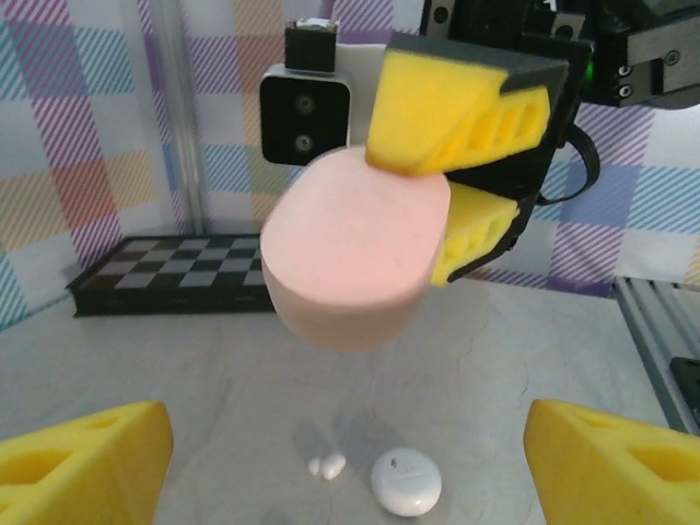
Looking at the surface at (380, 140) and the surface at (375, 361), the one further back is the surface at (375, 361).
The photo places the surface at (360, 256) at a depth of 9.2cm.
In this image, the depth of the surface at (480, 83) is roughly 10.9cm.
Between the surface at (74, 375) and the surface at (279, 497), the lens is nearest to the surface at (279, 497).
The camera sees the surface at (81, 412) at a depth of 38.5cm.
